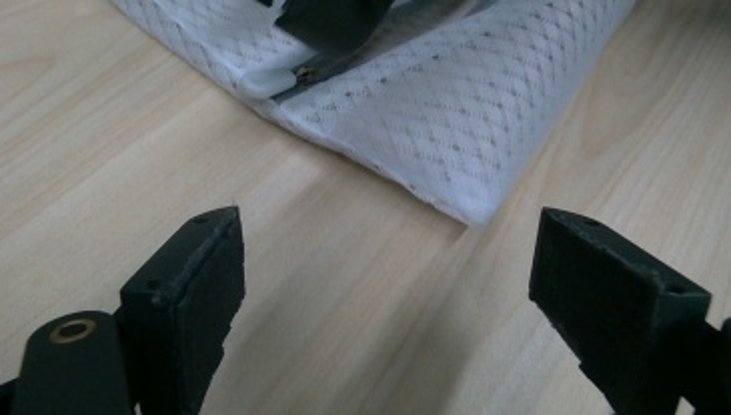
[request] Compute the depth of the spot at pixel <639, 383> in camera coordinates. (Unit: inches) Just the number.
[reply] 2.7
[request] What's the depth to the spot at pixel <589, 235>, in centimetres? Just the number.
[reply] 8.0
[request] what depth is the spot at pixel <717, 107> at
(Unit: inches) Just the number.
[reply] 7.2
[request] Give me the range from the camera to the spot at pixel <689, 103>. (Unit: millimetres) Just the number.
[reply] 182
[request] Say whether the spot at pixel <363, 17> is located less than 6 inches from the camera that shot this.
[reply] Yes
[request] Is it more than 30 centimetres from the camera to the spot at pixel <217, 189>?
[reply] No
